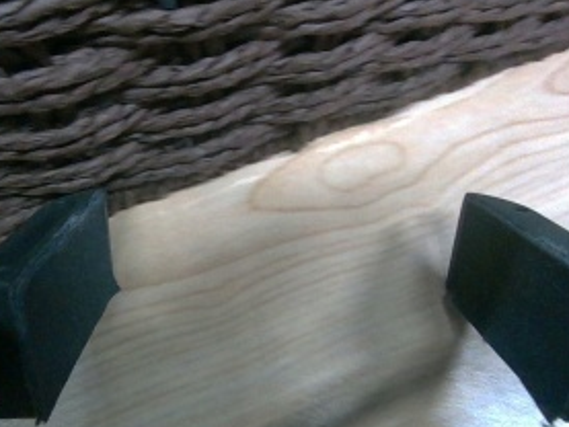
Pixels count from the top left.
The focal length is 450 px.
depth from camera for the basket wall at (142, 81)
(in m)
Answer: Approximately 0.076 m.
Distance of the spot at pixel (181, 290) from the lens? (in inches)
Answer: About 3.9 in.
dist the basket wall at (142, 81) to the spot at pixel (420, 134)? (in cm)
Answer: About 8.1 cm, straight-line.
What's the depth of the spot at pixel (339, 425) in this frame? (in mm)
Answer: 89 mm or so.
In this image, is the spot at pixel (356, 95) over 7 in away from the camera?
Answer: No
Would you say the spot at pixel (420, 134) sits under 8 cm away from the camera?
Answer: No
